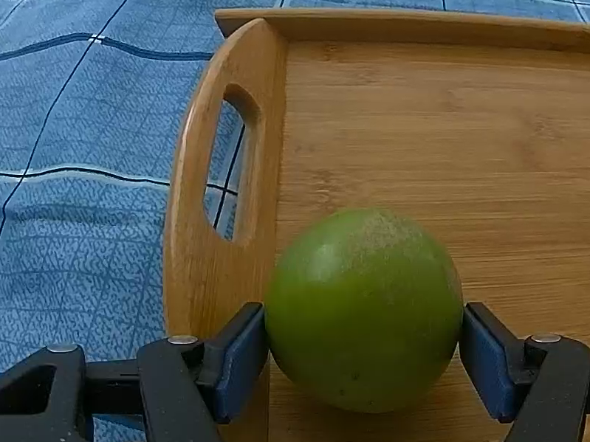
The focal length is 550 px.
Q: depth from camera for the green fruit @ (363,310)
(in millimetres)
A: 126 millimetres.
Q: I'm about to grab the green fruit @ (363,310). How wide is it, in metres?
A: 0.050 metres.
